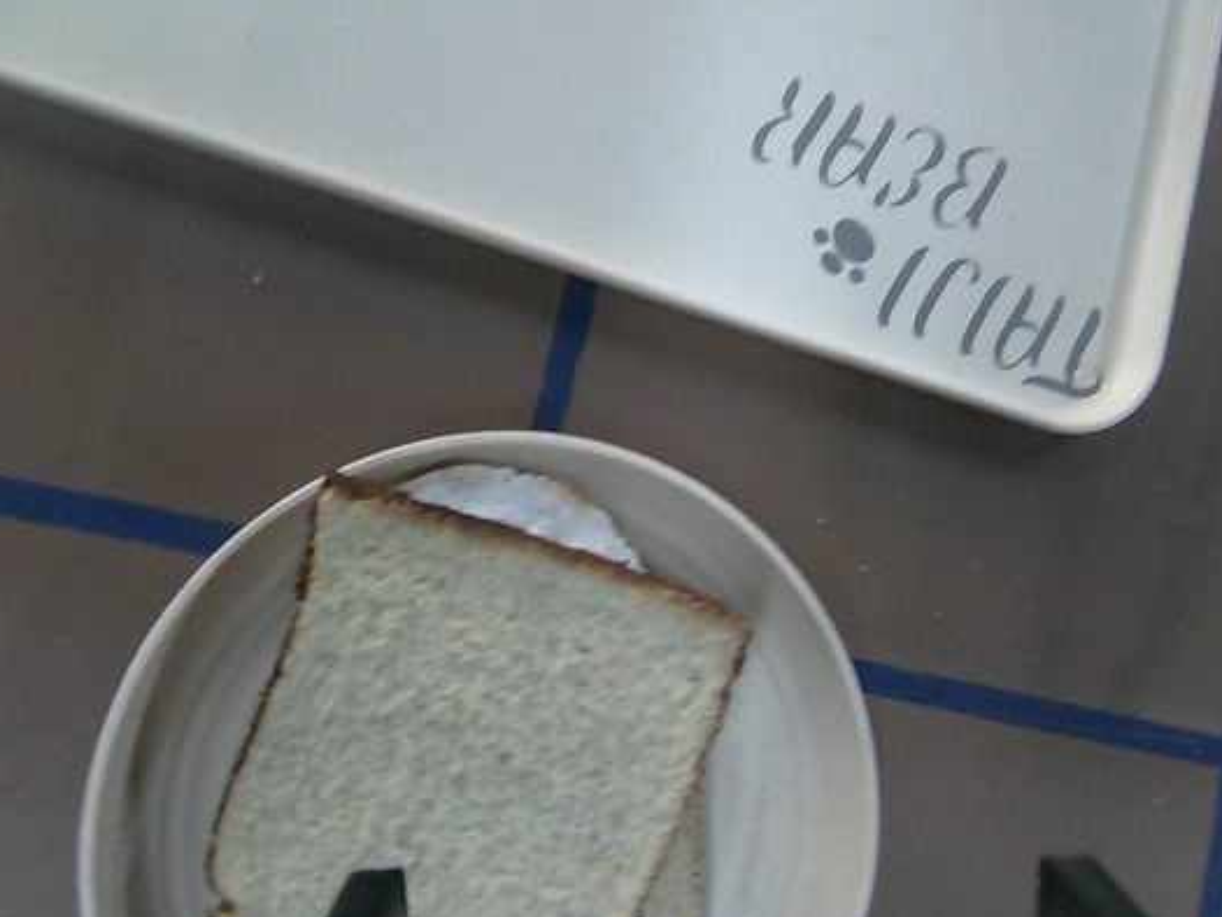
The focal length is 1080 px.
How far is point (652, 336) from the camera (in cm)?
31.8
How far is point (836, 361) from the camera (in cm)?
33.0
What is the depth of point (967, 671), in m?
0.333
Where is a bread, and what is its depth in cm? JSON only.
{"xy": [494, 708], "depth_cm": 25.7}
